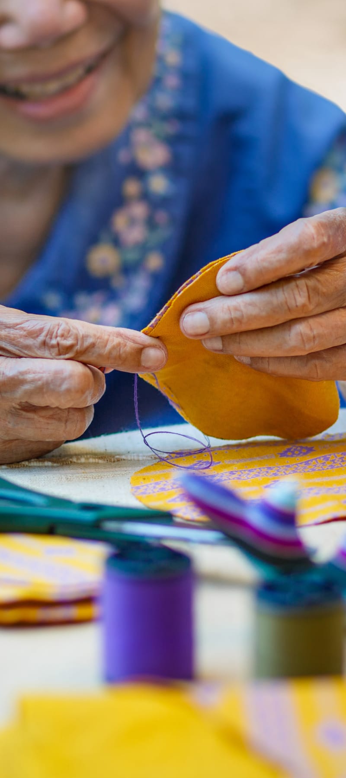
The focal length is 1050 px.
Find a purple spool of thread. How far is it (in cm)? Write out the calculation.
Position in the image: (148, 614)
Endpoints: (146, 678), (148, 544)
Size in pixels = sqrt((148 - 146)^2 + (678 - 544)^2) = 134 px
Real size: about 5.2 cm
Distance from the camera = focal length * real size / size in pixels = 1050 * 5.2 / 134 = 40.7 cm
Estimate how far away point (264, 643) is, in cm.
39.8
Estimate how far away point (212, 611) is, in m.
0.453
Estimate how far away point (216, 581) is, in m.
0.472
